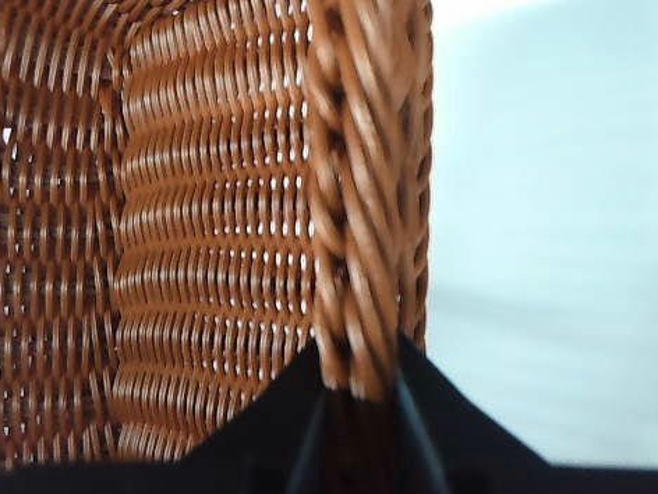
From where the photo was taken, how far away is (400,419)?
10.5 cm

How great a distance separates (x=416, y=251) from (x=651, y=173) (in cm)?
19.3

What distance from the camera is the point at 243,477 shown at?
6.3 centimetres

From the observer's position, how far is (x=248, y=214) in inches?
8.17

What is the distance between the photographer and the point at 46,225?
24.5cm

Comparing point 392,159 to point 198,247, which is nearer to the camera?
point 392,159

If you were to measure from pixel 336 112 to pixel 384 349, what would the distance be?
0.136ft

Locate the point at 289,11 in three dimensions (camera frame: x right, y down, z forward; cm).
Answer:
(-1.3, -7.6, 20.1)

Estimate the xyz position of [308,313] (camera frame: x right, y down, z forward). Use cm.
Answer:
(-0.6, 2.0, 18.9)

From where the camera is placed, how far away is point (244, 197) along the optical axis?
21.0 centimetres

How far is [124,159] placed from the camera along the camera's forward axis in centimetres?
25.8

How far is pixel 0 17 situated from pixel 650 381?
28.9 centimetres

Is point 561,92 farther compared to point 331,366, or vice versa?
point 561,92

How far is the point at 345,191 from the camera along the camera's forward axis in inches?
4.20

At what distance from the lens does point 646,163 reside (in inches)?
11.09

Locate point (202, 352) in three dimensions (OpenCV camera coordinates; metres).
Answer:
(-0.043, 0.036, 0.220)

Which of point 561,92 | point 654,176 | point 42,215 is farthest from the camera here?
point 561,92

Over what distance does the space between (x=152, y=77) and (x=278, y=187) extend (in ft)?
0.275

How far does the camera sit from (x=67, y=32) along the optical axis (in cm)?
24.6

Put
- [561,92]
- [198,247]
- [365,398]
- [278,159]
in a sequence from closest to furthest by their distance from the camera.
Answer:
[365,398]
[278,159]
[198,247]
[561,92]

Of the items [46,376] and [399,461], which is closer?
[399,461]

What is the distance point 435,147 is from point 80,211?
20.0 cm
